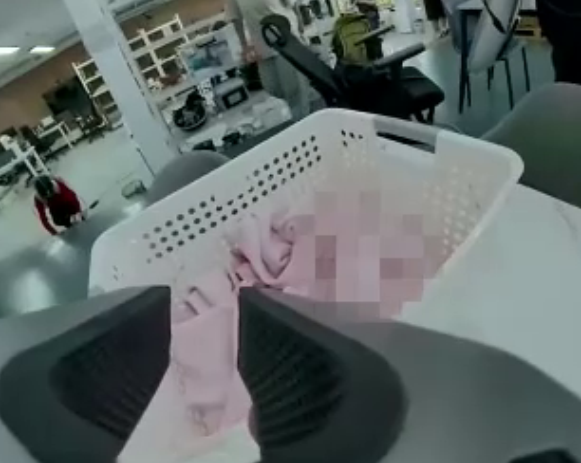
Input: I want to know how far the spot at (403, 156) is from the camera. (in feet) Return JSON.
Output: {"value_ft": 1.1}
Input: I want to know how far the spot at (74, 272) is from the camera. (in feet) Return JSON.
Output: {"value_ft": 7.1}
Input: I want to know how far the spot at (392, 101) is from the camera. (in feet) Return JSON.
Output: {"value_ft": 4.5}
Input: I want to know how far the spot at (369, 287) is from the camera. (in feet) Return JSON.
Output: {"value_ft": 1.0}
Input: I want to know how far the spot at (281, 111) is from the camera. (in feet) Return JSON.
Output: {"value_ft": 9.2}
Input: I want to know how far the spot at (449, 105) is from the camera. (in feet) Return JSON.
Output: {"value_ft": 6.7}
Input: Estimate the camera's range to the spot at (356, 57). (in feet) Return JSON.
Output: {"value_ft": 5.4}
